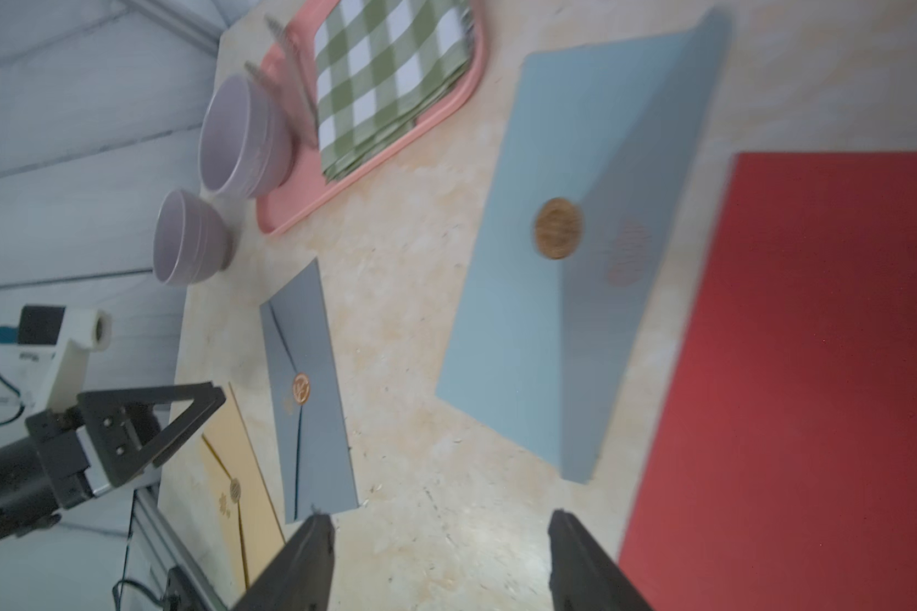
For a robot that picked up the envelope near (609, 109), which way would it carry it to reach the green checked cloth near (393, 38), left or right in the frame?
left

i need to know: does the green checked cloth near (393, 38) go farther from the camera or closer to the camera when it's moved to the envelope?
closer

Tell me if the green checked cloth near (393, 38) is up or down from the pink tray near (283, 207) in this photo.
up

